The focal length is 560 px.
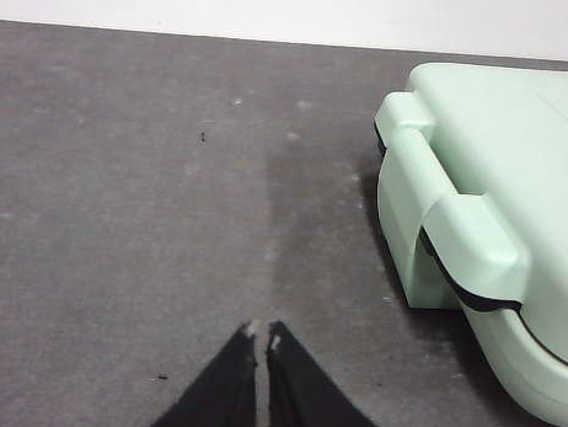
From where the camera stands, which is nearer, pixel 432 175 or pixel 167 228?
pixel 432 175

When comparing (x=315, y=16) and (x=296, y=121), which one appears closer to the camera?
(x=296, y=121)

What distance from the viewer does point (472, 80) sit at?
362mm

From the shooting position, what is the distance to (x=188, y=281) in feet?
1.012

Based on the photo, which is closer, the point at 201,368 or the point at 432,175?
the point at 201,368

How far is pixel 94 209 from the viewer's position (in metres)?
0.354

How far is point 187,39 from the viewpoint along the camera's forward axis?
65.8 centimetres

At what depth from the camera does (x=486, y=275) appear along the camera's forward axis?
0.740ft

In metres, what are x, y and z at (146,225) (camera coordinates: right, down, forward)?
(-0.086, 0.008, 0.347)

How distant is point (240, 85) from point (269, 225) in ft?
0.793

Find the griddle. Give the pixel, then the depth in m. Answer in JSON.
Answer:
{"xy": [548, 244], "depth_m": 0.221}

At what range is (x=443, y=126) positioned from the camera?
1.042ft

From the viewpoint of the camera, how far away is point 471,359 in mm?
282

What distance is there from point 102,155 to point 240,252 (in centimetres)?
15.0

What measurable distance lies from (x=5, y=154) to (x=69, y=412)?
235 mm

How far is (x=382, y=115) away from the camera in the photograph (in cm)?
35.4

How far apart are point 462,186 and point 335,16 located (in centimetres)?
46.5

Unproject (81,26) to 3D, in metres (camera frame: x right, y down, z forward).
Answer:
(-0.243, -0.225, 0.661)
